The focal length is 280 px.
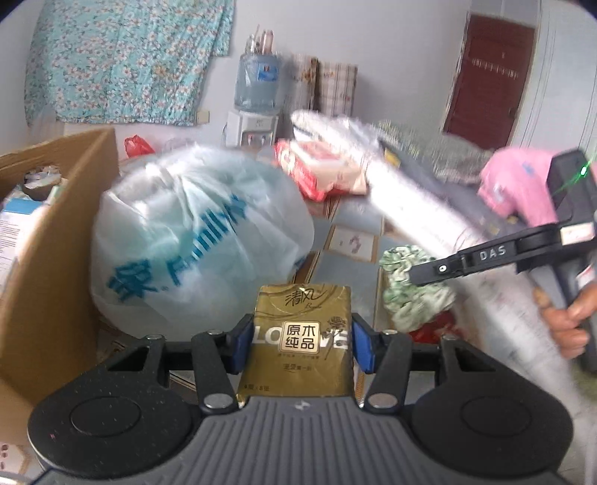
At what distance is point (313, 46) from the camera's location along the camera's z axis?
148.4 cm

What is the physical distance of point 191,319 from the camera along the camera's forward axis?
188mm

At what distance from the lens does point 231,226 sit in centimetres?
20.8

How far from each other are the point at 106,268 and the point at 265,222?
0.136 metres

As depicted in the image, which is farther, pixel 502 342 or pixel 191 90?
pixel 191 90

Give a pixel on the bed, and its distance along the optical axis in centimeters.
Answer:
[347,224], 41.3 centimeters

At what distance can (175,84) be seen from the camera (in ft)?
4.399

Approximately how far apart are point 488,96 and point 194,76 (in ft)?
7.623

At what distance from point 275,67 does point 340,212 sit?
1406 millimetres

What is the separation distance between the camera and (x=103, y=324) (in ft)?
0.645

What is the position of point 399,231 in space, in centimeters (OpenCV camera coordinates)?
(15.0, -3.6, 42.1)

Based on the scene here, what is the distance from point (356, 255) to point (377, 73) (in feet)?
6.589

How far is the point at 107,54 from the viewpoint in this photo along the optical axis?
3.286 ft

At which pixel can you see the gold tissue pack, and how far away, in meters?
(300,336), 0.127 meters

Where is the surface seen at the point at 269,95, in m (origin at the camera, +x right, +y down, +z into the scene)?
(-0.206, -0.948, 1.481)

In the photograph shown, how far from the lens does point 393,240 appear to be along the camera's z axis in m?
0.398

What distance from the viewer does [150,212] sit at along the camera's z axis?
189 mm

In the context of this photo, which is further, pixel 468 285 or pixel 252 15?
pixel 252 15

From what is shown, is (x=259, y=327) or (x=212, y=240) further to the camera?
(x=212, y=240)
